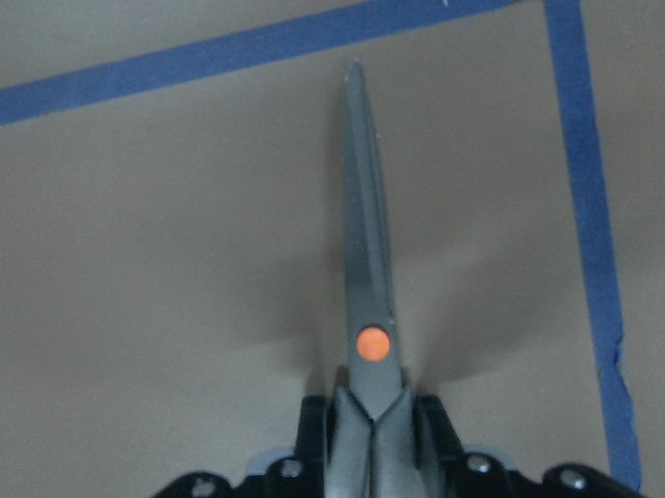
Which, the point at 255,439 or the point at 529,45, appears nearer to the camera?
the point at 529,45

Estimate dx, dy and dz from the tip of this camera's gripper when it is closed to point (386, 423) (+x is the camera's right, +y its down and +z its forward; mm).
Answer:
(4, -5, -14)

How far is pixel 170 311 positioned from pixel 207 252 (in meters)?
0.022

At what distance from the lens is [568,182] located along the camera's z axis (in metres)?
0.141

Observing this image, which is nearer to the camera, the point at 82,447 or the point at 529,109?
the point at 529,109

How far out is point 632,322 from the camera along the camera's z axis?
0.147m

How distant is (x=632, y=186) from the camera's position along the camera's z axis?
141 mm

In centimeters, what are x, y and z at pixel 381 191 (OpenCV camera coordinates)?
(1.4, -1.8, 14.2)

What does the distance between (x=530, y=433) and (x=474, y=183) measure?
0.270 feet

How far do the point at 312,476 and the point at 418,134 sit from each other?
95mm

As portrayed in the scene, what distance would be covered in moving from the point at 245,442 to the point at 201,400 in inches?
0.79

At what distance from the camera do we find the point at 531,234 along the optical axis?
14.4 cm

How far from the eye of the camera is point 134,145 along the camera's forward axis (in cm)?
14.2

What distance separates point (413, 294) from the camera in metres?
0.148

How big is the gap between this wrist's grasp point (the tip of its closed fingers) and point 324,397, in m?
0.020

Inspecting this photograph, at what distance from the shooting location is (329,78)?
0.453 ft

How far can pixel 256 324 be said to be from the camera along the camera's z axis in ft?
0.493

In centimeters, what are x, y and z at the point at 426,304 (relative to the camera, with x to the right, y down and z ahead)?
(2.8, 1.6, 14.8)

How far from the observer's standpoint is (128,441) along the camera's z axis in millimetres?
158

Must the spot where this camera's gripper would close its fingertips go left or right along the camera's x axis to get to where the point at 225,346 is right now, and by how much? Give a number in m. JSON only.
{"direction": "left", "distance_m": 0.046}

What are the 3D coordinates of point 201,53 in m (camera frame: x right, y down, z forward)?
(-0.038, -0.057, 0.138)

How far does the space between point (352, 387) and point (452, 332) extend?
0.035m

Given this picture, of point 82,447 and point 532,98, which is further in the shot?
point 82,447

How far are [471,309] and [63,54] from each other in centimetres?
14.2
